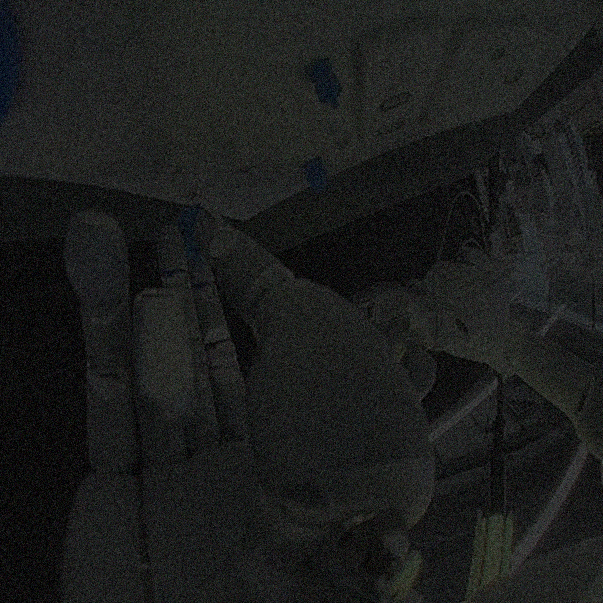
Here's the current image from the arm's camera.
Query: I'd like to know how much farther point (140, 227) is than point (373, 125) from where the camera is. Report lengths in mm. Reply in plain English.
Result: From the viewpoint, point (140, 227) is farther than point (373, 125) by approximately 26 mm.
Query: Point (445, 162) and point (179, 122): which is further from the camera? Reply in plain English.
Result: When point (445, 162) and point (179, 122) are compared by camera distance, the farther is point (445, 162).
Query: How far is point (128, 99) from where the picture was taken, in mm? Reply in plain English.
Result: Seen from the camera, point (128, 99) lies at a depth of 67 mm.
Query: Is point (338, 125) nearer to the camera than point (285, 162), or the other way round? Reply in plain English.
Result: Of point (285, 162) and point (338, 125), the shallower in depth is point (338, 125).
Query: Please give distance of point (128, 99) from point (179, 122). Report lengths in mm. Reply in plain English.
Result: The straight-line distance between point (128, 99) and point (179, 122) is 33 mm.
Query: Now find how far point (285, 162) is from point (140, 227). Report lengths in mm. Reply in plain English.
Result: The vector from point (140, 227) to point (285, 162) has a length of 156 mm.
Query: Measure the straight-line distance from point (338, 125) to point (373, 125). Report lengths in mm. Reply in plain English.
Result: As the crow flies, point (338, 125) to point (373, 125) is 31 mm.
